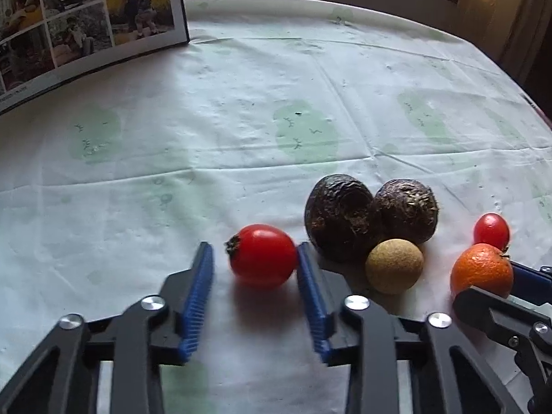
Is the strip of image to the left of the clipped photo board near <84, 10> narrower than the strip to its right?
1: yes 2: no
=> 1: yes
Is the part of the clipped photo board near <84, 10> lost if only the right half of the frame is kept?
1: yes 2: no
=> 1: yes
